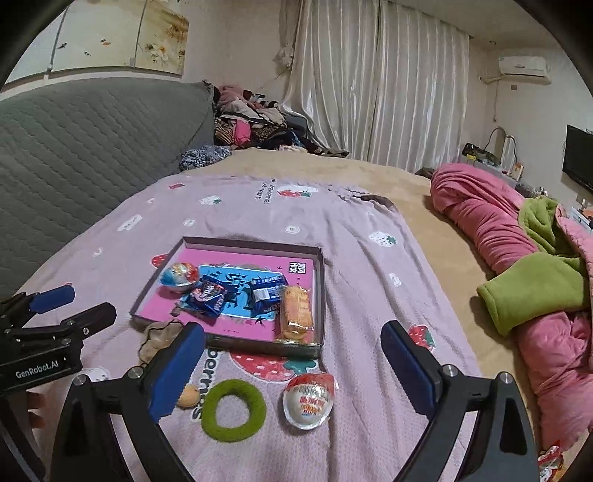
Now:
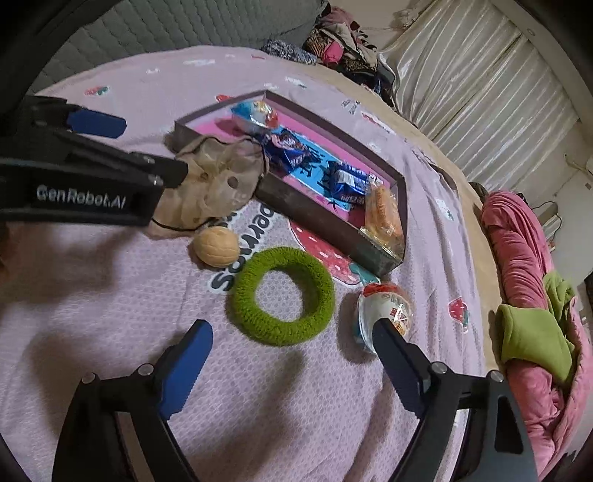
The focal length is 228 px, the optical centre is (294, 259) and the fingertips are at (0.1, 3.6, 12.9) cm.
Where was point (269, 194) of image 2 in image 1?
[208, 341]
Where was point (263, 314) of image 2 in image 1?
[223, 428]
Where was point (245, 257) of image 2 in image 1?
[205, 395]
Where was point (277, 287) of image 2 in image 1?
[230, 406]
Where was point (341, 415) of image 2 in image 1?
[298, 471]
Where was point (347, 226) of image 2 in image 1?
[265, 343]
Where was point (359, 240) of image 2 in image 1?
[281, 347]
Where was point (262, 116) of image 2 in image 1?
[182, 278]
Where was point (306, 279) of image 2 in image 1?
[245, 396]
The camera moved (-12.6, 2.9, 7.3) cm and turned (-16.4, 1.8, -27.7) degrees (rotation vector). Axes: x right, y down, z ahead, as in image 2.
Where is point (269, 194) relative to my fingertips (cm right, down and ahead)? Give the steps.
Same point in image 1: (208, 341)
Lens distortion: too large to triangulate
Depth ≈ 22.6 cm
Right of the camera ≈ -2.5 cm
Down from the camera ≈ -6.7 cm
From the fingertips = (right, down, depth) − fingertips = (-2.5, -6.7, 22.6) − (0.1, 3.6, 12.9) = (-2.6, -10.3, 9.7) cm
Would the fingertips close on that exact spot? no
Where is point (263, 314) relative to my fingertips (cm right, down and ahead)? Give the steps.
Same point in image 1: (223, 428)
Lens distortion: too large to triangulate
Depth ≈ 14.1 cm
Right of the camera = (x − centre x) × depth / focal length = (263 − 294) × 14.1 / 228 = -1.9 cm
Down from the camera = (y − centre y) × depth / focal length = (314 − 259) × 14.1 / 228 = 3.4 cm
From the fingertips = (right, down, depth) − fingertips = (-1.9, 3.4, 14.1) − (0.1, 3.6, 12.9) = (-2.0, -0.2, 1.2) cm
Would the fingertips close on that exact spot? maybe
